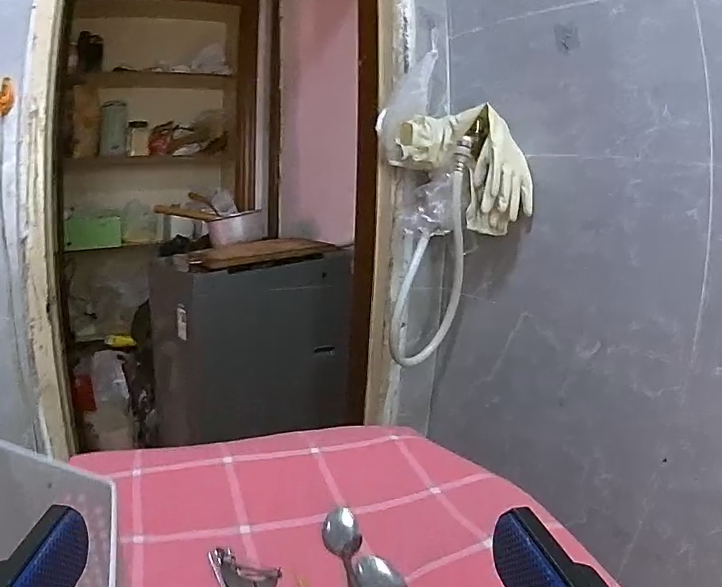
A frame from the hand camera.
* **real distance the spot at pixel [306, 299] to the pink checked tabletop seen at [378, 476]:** 3.0 feet
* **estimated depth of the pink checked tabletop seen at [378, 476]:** 1.7 feet
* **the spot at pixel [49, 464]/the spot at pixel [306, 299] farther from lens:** the spot at pixel [306, 299]
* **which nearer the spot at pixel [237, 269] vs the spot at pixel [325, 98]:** the spot at pixel [237, 269]
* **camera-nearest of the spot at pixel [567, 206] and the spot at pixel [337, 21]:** the spot at pixel [567, 206]
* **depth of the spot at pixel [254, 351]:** 4.3 feet
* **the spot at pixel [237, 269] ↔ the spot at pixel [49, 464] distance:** 3.5 feet
